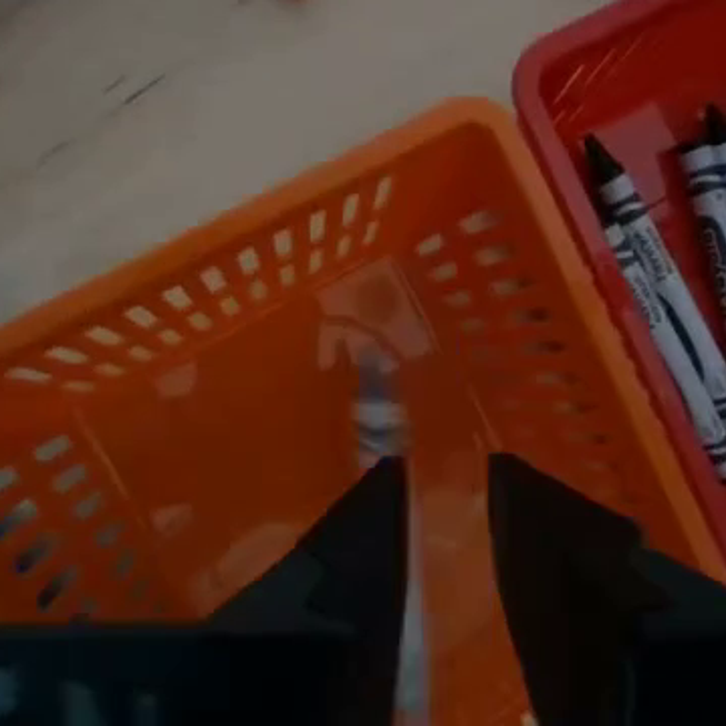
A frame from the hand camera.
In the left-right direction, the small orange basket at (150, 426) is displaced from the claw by 3in to the left.
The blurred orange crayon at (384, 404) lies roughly 2in from the fingertips.
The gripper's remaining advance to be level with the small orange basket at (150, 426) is 2in.
